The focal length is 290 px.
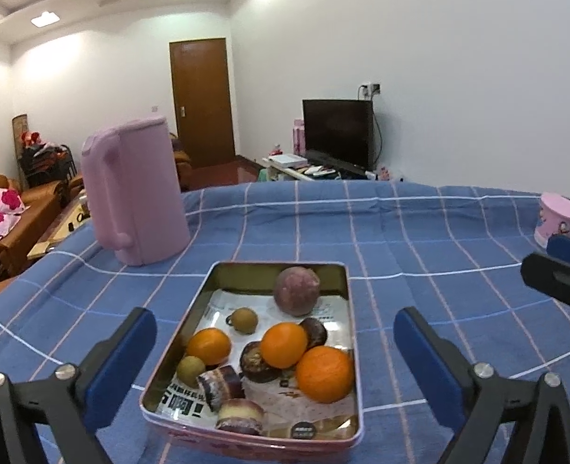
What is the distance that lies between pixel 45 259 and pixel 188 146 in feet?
13.571

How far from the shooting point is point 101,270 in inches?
15.09

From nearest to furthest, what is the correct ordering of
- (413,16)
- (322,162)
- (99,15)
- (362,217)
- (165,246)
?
(165,246) → (362,217) → (413,16) → (322,162) → (99,15)

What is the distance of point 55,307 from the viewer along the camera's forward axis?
11.26 inches

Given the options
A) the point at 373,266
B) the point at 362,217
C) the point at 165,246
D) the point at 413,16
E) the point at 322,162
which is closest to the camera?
the point at 373,266

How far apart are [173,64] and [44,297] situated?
14.254 ft

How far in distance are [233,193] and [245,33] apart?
3.735m

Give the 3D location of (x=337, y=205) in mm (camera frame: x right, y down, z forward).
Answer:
(91, -46, 485)

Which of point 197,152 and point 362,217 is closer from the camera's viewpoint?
point 362,217

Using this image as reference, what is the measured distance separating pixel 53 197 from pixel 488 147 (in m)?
3.678

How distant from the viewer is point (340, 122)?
1.800 meters

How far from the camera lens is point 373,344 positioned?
256 millimetres

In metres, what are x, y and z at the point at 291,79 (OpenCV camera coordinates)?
(0.075, -1.470, 2.503)

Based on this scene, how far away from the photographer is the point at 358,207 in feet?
1.570

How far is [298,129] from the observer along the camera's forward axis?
94.41 inches

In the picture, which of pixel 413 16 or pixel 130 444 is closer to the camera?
pixel 130 444

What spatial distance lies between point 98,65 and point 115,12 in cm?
90.1

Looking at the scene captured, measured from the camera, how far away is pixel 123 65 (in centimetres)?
315.8

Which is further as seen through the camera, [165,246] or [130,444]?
[165,246]

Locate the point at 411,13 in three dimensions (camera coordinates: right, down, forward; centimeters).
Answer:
(71.6, -119.1, 112.1)

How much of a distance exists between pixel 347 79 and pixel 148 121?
185.7 centimetres

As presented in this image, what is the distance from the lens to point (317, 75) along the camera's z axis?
83.39 inches

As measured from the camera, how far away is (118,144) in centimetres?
32.5
